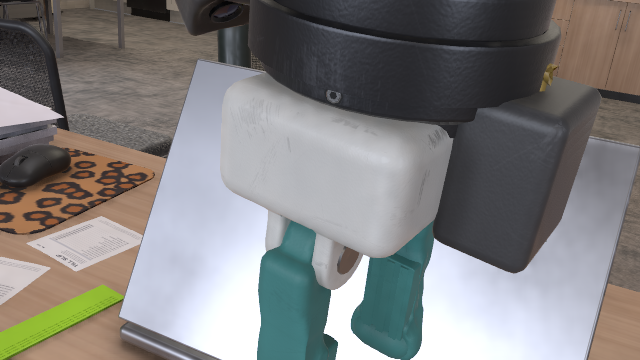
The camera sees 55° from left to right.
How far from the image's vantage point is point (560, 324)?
0.405m

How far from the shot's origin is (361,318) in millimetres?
210

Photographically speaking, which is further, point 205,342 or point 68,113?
point 68,113

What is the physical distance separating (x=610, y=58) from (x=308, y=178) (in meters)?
5.812

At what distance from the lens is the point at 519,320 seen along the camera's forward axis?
415 mm

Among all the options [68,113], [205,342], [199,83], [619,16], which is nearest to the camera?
[205,342]

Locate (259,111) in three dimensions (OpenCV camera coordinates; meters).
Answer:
(-0.013, -0.014, 0.126)

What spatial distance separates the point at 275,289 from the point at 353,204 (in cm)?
3.2

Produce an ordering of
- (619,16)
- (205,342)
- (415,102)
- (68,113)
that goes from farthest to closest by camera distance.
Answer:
(619,16) → (68,113) → (205,342) → (415,102)

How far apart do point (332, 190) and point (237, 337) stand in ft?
1.287

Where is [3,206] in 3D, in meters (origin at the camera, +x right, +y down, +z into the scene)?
(-0.392, 0.033, 0.755)

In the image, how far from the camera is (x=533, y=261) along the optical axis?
1.370 feet

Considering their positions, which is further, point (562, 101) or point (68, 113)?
point (68, 113)

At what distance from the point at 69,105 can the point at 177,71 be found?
4.167 ft

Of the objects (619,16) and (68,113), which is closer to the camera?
(68,113)

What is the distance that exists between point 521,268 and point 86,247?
0.637m

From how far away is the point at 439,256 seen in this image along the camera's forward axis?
0.441 metres

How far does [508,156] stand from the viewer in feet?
0.392

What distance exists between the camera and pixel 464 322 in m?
0.427

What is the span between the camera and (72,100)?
386.5cm

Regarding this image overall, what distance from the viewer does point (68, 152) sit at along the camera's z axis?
0.879 meters

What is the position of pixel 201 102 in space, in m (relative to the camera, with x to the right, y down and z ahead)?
(-0.104, -0.068, 0.535)

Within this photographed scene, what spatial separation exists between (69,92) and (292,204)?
427.8 centimetres
